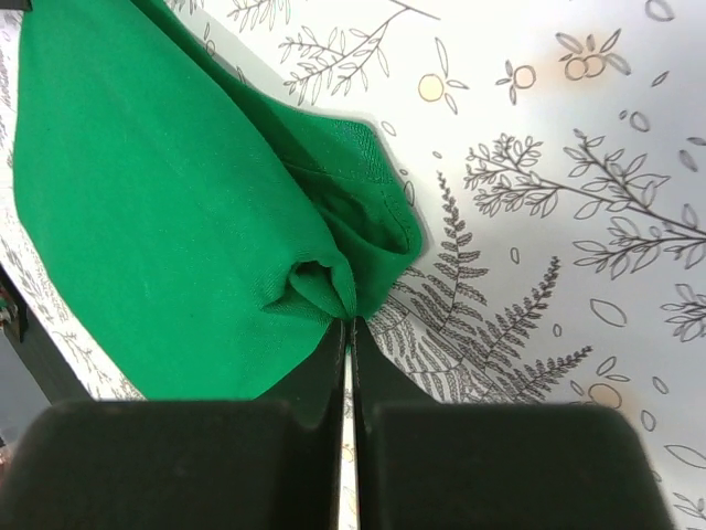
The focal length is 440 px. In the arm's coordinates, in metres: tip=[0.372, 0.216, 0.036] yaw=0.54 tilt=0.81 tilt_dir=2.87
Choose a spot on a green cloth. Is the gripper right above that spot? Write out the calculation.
Green cloth: pixel (206, 221)
Where the gripper would land: (374, 310)
Offset right in the picture ≈ -0.075 m
Offset up in the picture ≈ 0.026 m
Picture right, in the arm's axes = (cos(yaw), sin(yaw)) = (cos(0.54), sin(0.54)) = (0.858, 0.514)
Picture up, in the arm's axes = (-sin(yaw), cos(yaw)) = (-0.514, 0.858)
Move = offset right * picture right + offset up * picture up = -0.075 * (0.858, 0.514) + 0.026 * (-0.514, 0.858) = (-0.078, -0.016) m
Target = tip + move = (0.372, 0.216) + (-0.078, -0.016) = (0.294, 0.200) m
Distance to move = sqrt((-0.078)^2 + (-0.016)^2) = 0.080 m
Lined up (within 0.02 m)? 0.080 >= 0.02, so no
